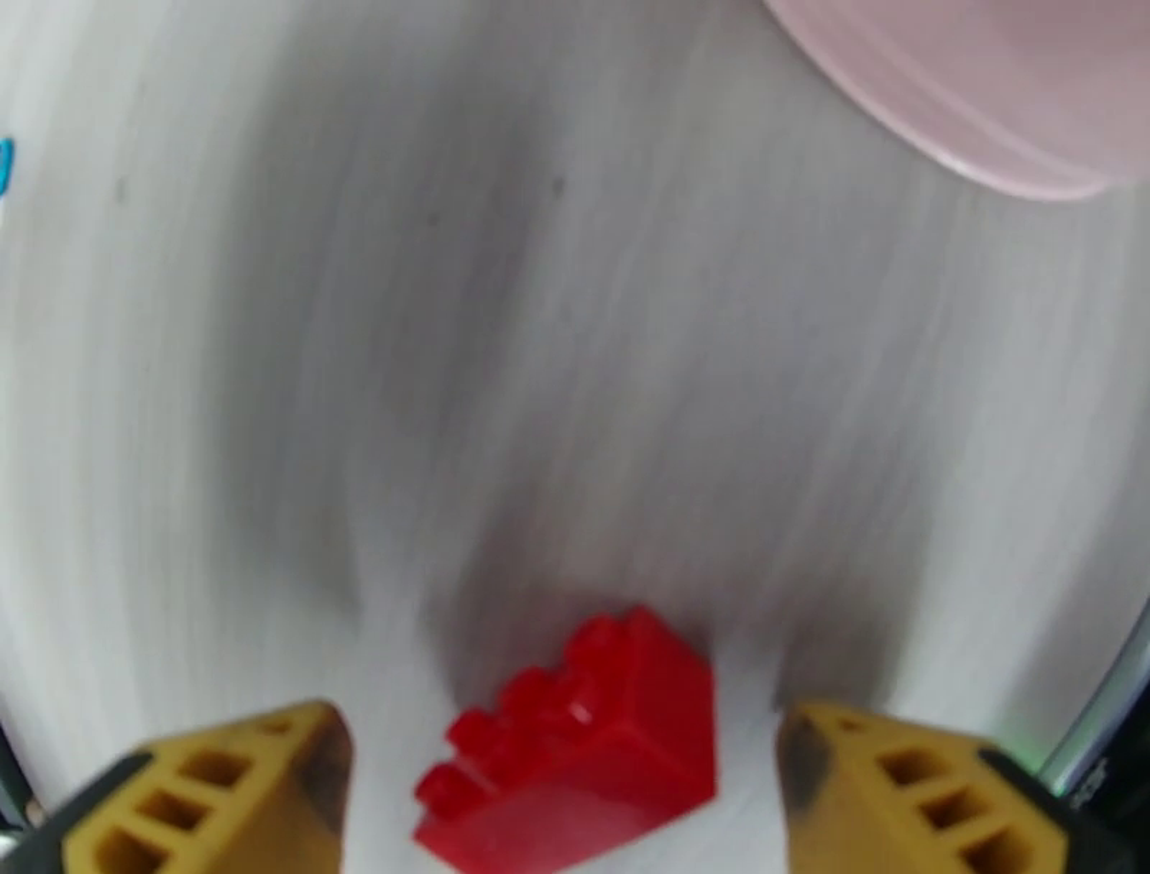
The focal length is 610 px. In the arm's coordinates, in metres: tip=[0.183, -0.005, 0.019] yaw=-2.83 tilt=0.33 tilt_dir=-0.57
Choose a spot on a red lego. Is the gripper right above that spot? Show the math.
Red lego: pixel (592, 751)
Where the gripper would land: (582, 739)
Error right in the picture ≈ 0.005 m
Error up in the picture ≈ 0.016 m
Picture right, in the arm's axes = (cos(yaw), sin(yaw)) = (cos(-2.83), sin(-2.83)) = (-0.952, -0.307)
Picture up, in the arm's axes = (-sin(yaw), cos(yaw)) = (0.307, -0.952)
Move = error right × picture right + error up × picture up = 0.005 × (-0.952, -0.307) + 0.016 × (0.307, -0.952) = (0.000, -0.017) m
Target = tip + move = (0.183, -0.005) + (0.000, -0.017) = (0.183, -0.022) m
Distance to move = √(0.000² + (-0.017)²) = 0.017 m
Lined up (within 0.02 m)? 0.017 < 0.02, so yes
